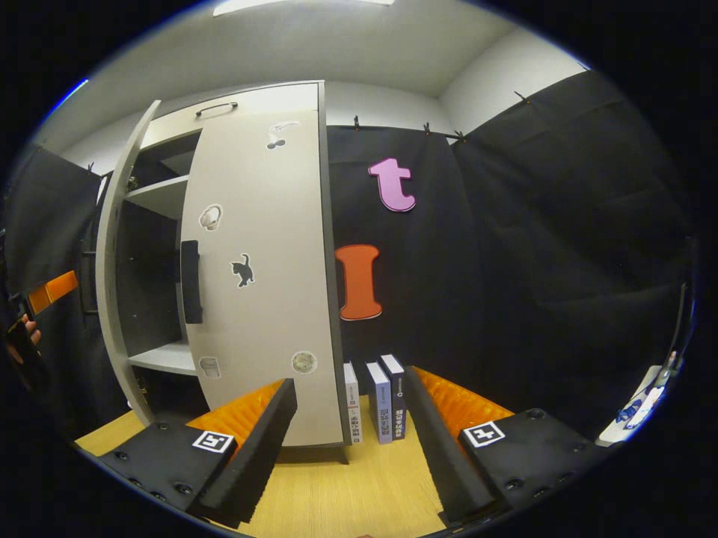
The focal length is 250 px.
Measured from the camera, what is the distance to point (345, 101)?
50.31 inches

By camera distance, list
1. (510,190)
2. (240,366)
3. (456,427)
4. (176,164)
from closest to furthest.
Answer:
(456,427), (240,366), (176,164), (510,190)

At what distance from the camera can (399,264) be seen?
2.998 ft

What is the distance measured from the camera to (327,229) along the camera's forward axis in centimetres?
39.0

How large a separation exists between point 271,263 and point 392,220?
66.7cm

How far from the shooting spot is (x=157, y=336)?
1.538ft

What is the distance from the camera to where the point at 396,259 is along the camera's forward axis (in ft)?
3.002

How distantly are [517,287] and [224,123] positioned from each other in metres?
1.142

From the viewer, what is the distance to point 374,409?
0.556 meters

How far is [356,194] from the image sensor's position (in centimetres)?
91.8

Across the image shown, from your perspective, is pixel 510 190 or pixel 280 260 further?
pixel 510 190

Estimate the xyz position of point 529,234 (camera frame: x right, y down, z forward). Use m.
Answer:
(0.685, -0.161, 0.766)

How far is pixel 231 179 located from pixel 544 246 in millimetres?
1013

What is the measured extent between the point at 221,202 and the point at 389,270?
2.191 feet

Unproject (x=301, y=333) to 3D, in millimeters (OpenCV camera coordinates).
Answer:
(-92, 118, 361)

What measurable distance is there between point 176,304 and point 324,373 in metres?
0.601

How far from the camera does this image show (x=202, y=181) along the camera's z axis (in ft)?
1.178

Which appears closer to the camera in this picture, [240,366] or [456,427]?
[456,427]

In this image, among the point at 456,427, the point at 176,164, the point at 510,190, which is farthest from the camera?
the point at 510,190

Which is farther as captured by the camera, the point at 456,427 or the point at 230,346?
the point at 230,346

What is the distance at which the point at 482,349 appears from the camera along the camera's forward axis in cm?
92.2

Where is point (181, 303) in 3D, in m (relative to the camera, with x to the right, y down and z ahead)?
(-0.586, 0.129, 0.619)

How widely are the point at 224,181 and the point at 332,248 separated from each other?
0.256 meters
